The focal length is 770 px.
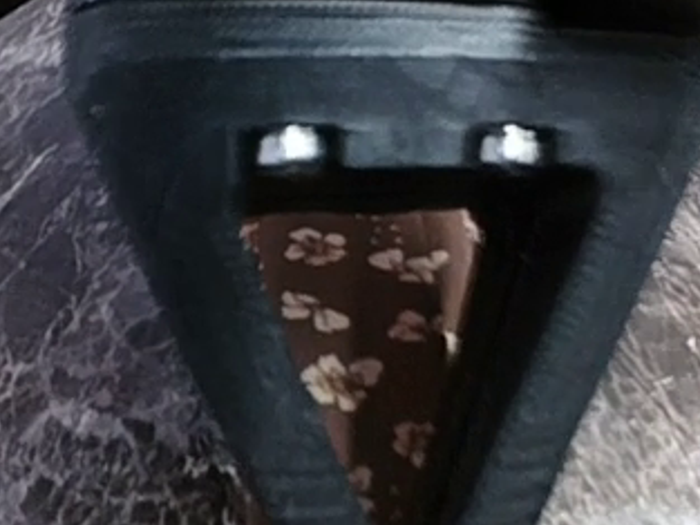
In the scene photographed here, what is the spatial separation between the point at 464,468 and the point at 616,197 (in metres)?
0.034

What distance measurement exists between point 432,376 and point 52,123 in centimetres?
12.8

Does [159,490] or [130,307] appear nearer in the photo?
[159,490]

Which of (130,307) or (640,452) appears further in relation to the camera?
(130,307)

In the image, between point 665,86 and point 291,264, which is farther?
point 291,264

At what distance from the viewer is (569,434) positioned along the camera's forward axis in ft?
0.266

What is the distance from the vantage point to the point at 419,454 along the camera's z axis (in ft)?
0.384

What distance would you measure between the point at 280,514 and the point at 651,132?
0.055m

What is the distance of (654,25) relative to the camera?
7.0cm

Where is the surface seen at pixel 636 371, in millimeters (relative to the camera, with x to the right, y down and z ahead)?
(52, 20, 133)

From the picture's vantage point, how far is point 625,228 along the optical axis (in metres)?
0.076

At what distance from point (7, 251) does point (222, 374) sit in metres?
0.114

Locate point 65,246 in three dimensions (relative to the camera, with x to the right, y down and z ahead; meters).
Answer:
(-0.063, -0.004, 0.163)

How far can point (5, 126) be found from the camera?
0.195 m

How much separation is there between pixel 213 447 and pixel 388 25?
86 mm

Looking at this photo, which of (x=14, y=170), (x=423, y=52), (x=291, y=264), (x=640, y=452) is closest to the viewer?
(x=423, y=52)

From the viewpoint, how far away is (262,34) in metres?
0.065

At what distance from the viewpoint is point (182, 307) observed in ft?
0.229

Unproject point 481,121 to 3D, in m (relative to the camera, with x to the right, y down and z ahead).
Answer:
(0.012, -0.013, 0.070)

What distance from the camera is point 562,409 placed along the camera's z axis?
0.080 metres

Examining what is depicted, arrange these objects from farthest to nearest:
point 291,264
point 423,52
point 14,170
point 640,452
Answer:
point 14,170
point 291,264
point 640,452
point 423,52

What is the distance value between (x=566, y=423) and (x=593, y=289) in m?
0.015

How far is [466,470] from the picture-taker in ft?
0.270
